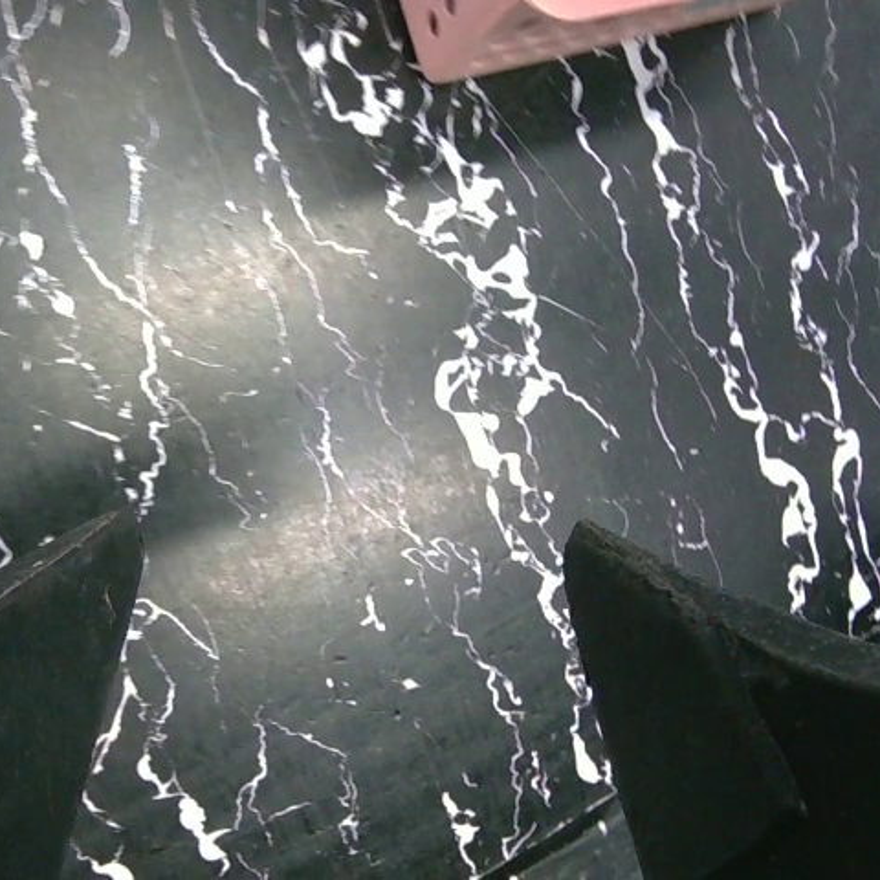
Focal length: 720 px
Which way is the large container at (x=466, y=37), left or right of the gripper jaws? right
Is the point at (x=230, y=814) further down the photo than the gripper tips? yes
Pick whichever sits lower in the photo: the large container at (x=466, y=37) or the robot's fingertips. the robot's fingertips
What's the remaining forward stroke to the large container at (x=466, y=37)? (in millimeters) approximately 180 millimetres
